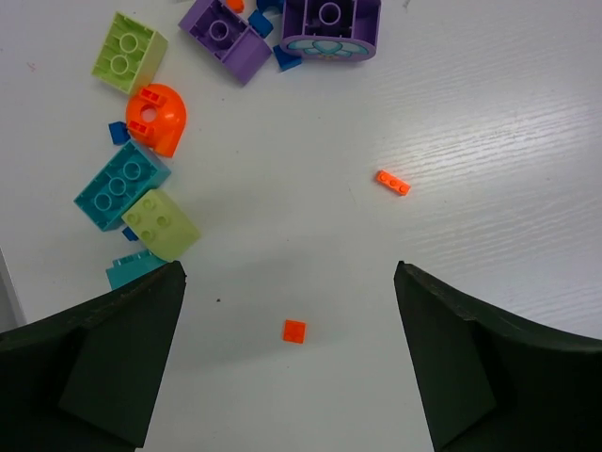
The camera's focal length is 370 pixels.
The sideways direction that takes the gripper away from the small orange plate at (x=393, y=183) is left.
Looking at the purple brick at (x=226, y=33), you'd find the gripper off to the right in this shot.
For the orange arched brick at (x=157, y=115) and the pale green brick at (x=161, y=224), the object farther from the fingertips of the gripper is the orange arched brick.
In the image, the sideways direction away from the yellow-green brick at (x=130, y=53) for the gripper is right.
The teal brick at (x=120, y=184) is, relative to the gripper in this image, on the left.
The answer for where the small orange plate at (x=393, y=183) is vertically in the image relative to the yellow-green brick at (x=130, y=53) is down.
